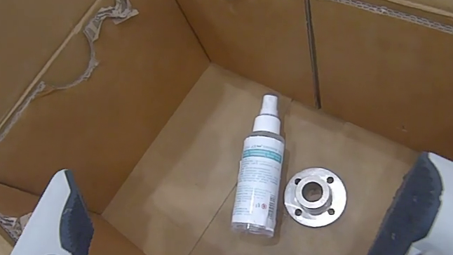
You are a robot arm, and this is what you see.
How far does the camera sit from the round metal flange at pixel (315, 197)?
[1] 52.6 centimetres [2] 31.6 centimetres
2
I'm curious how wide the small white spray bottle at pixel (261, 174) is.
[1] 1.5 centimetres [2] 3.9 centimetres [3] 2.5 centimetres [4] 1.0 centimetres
2
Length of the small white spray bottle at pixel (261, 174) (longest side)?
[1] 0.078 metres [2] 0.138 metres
2
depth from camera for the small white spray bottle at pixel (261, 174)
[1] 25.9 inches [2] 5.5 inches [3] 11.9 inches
3
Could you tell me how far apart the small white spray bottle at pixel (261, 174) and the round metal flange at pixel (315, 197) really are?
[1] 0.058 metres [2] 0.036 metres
1
